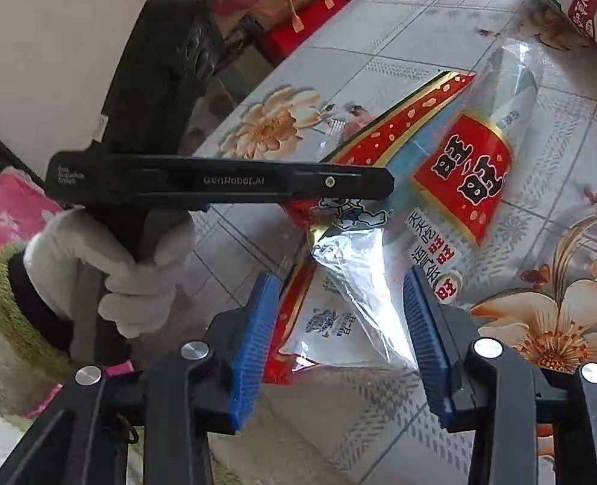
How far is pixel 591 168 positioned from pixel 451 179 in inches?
3.32

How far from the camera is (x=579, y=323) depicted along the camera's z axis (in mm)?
125

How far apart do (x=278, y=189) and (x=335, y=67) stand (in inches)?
8.65

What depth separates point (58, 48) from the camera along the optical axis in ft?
3.499

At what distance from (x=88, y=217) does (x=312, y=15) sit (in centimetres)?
114.6

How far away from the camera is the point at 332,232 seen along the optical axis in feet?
0.615

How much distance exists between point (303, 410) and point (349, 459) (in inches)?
1.41

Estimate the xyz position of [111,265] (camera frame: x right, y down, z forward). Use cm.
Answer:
(-9.1, 1.4, 16.5)

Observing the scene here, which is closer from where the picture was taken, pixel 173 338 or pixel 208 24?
pixel 208 24

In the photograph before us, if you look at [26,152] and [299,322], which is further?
[26,152]

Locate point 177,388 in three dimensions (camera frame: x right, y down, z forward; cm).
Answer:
(-2.5, 3.0, 6.9)

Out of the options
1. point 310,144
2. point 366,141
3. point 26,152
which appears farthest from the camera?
point 26,152

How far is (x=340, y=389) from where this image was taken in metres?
0.174

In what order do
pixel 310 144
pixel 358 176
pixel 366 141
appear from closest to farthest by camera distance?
pixel 358 176, pixel 366 141, pixel 310 144

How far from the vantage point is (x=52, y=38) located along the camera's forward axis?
1.030m

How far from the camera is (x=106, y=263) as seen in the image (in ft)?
0.540

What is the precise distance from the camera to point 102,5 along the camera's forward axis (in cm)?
106.9

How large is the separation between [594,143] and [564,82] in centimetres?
5.8

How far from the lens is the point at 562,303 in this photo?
133 mm

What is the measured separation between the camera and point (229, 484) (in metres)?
0.184

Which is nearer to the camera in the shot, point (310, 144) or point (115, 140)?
point (115, 140)

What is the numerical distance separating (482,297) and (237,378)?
0.128 metres

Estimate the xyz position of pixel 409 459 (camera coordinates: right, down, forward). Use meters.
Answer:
(0.045, 0.099, 0.140)
